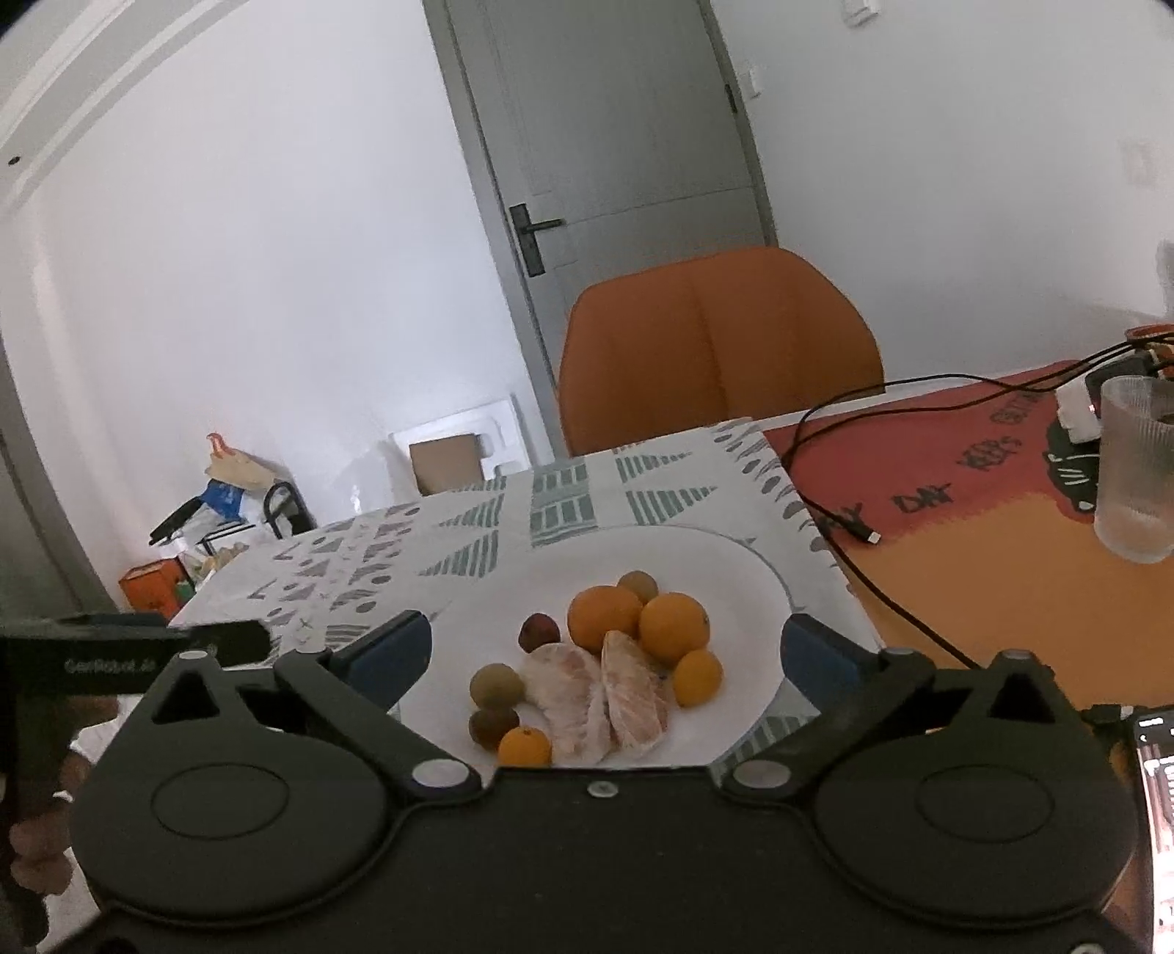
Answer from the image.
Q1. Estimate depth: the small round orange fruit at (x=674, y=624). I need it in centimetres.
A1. About 26.9 centimetres.

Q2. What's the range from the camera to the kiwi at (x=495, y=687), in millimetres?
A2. The depth is 275 millimetres.

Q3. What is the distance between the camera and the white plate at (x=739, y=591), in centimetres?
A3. Looks like 28.9 centimetres.

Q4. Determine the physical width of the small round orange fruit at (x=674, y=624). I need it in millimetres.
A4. It's about 37 millimetres across.

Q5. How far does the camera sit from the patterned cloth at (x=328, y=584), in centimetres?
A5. The depth is 47.9 centimetres.

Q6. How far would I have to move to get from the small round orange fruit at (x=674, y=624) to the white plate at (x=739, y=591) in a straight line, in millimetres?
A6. About 45 millimetres.

